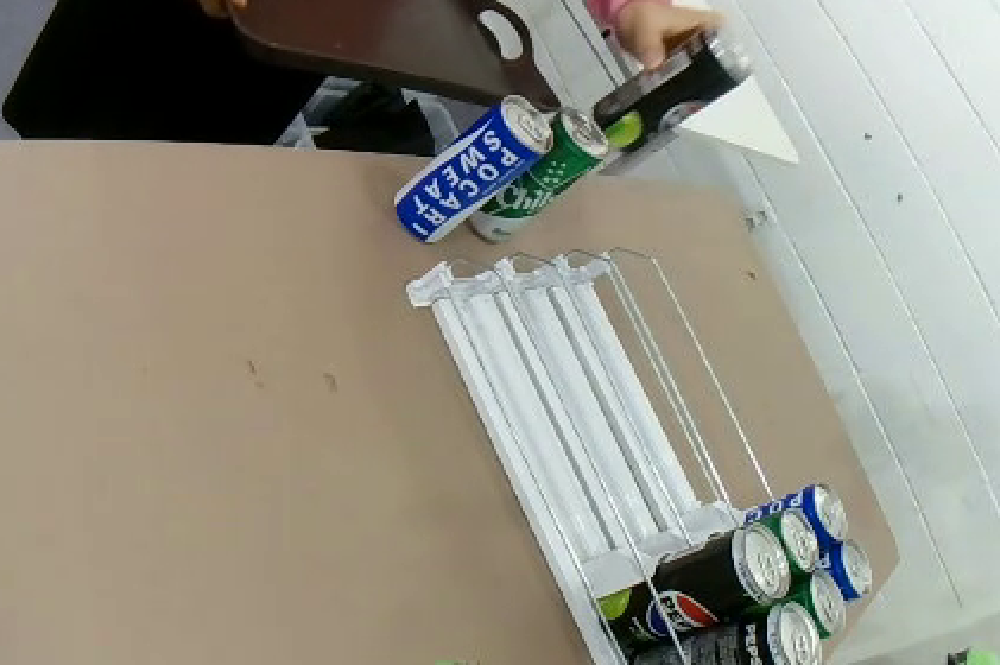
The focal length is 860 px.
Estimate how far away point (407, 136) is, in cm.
203.0
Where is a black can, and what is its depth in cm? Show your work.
Pixel: (737, 575)
Edges: (681, 554), (712, 626)
Size in pixels = sqrt((712 - 681)^2 + (626 - 554)^2) = 78 px
Actual size: about 5.4 cm
Depth = focal length * actual size / size in pixels = 860 * 5.4 / 78 = 59.5 cm
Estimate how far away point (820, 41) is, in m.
2.00
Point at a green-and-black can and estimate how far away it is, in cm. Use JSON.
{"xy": [578, 150], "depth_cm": 65.1}
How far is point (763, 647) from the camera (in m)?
0.54
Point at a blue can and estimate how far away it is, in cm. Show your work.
Pixel: (509, 136)
Edges: (452, 144), (493, 194)
Size in pixels = sqrt((493 - 452)^2 + (194 - 144)^2) = 65 px
Actual size: about 4.9 cm
Depth = focal length * actual size / size in pixels = 860 * 4.9 / 65 = 64.8 cm
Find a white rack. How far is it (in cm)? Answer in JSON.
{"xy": [604, 488], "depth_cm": 69.7}
